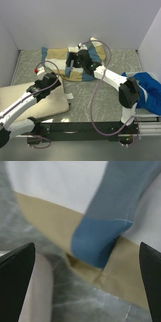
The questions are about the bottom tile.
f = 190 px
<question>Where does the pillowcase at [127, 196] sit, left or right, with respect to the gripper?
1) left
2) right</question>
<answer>2</answer>
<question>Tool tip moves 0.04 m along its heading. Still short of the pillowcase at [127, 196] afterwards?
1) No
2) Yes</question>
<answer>2</answer>
